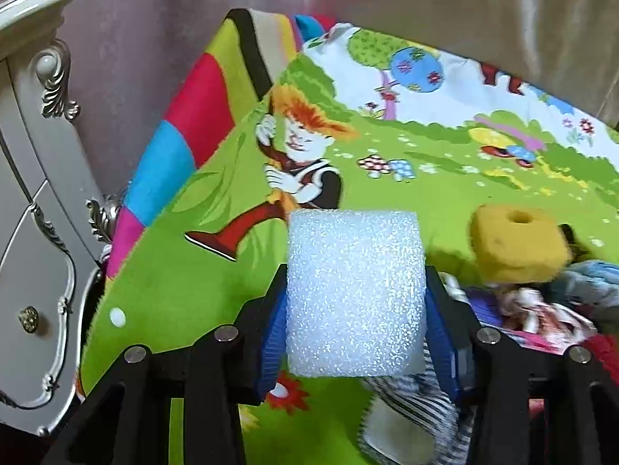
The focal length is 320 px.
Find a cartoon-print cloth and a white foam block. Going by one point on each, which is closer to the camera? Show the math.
Cartoon-print cloth: pixel (376, 120), depth ≈ 43.6 cm
White foam block: pixel (356, 266), depth ≈ 10.6 cm
Depths: 10.6 < 43.6
Closer: white foam block
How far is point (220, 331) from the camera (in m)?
0.074
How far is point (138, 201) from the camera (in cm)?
17.1
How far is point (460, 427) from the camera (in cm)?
10.7
